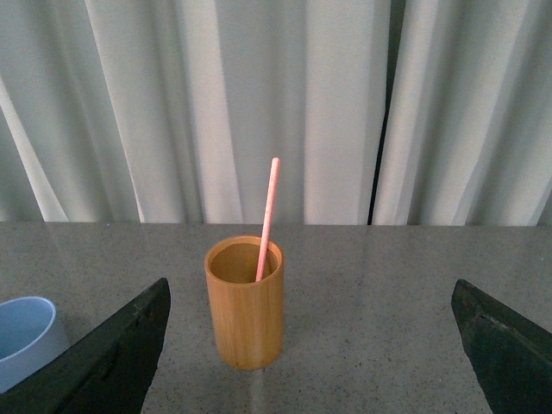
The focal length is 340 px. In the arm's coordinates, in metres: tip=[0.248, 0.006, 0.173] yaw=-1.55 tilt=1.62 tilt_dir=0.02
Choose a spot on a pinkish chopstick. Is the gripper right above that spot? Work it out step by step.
Pinkish chopstick: at (268, 218)
Going straight down, the gripper lands: below the picture
Gap right in the picture ~ -0.020 m
Gap up in the picture ~ 0.245 m
Picture right, in the arm's axes = (cos(yaw), sin(yaw)) = (cos(-1.55), sin(-1.55)) = (0.021, -1.000)
Picture up, in the arm's axes = (-sin(yaw), cos(yaw)) = (1.000, 0.021)
Move = gap right * picture right + gap up * picture up = -0.020 * (0.021, -1.000) + 0.245 * (1.000, 0.021) = (0.245, 0.025) m
New position = tip + move = (0.248, 0.006) + (0.245, 0.025) = (0.493, 0.031) m
Length of the move = sqrt(0.245**2 + 0.025**2) = 0.246 m
Lined up (within 0.02 m)? 0.246 >= 0.02, so no
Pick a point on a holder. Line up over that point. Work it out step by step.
Holder: at (246, 302)
Going straight down, the gripper lands: below the picture
Gap right in the picture ~ -0.041 m
Gap up in the picture ~ 0.172 m
Picture right, in the arm's axes = (cos(yaw), sin(yaw)) = (cos(-1.55), sin(-1.55)) = (0.021, -1.000)
Picture up, in the arm's axes = (-sin(yaw), cos(yaw)) = (1.000, 0.021)
Move = gap right * picture right + gap up * picture up = -0.041 * (0.021, -1.000) + 0.172 * (1.000, 0.021) = (0.171, 0.045) m
New position = tip + move = (0.248, 0.006) + (0.171, 0.045) = (0.419, 0.051) m
Length of the move = sqrt(0.171**2 + 0.045**2) = 0.177 m
Already lined up (within 0.02 m)? 0.177 >= 0.02, so no
